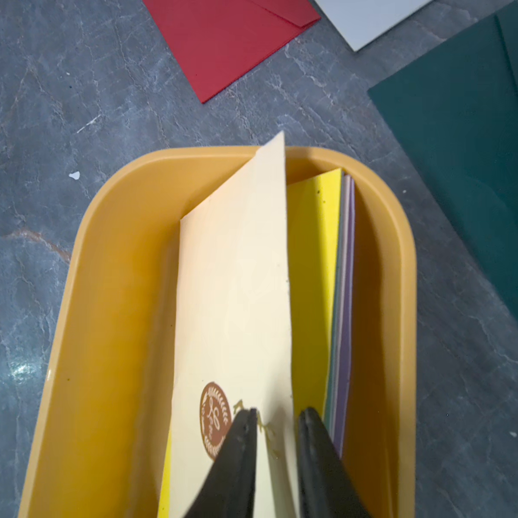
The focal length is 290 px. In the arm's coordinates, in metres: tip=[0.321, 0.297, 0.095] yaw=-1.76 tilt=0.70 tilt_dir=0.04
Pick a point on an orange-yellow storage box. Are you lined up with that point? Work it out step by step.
Orange-yellow storage box: at (85, 269)
Where the gripper would land if it went straight down: (280, 418)
Offset right in the picture: about -0.110 m
Offset up in the picture: about 0.055 m
Picture right, in the arm's axes = (cos(yaw), sin(yaw)) = (cos(-1.76), sin(-1.76)) = (-0.188, -0.982)
Picture up, in the arm's axes = (-sin(yaw), cos(yaw)) = (0.982, -0.188)
Move = offset right * picture right + offset up * picture up = -0.110 * (-0.188, -0.982) + 0.055 * (0.982, -0.188) = (0.075, 0.098) m
Target = tip + move = (0.321, 0.297) + (0.075, 0.098) = (0.396, 0.395) m
Length of the move = sqrt(0.075^2 + 0.098^2) = 0.123 m
Lined up (within 0.02 m)? 0.123 >= 0.02, so no
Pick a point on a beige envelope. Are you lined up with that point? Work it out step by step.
Beige envelope: at (233, 279)
Where the gripper would land if it went straight down: (280, 418)
Offset right in the picture: about -0.029 m
Offset up in the picture: about 0.050 m
Picture right, in the arm's axes = (cos(yaw), sin(yaw)) = (cos(-1.76), sin(-1.76)) = (-0.188, -0.982)
Picture up, in the arm's axes = (-sin(yaw), cos(yaw)) = (0.982, -0.188)
Move = offset right * picture right + offset up * picture up = -0.029 * (-0.188, -0.982) + 0.050 * (0.982, -0.188) = (0.055, 0.019) m
Target = tip + move = (0.321, 0.297) + (0.055, 0.019) = (0.376, 0.316) m
Length of the move = sqrt(0.055^2 + 0.019^2) = 0.058 m
Lined up (within 0.02 m)? 0.058 >= 0.02, so no
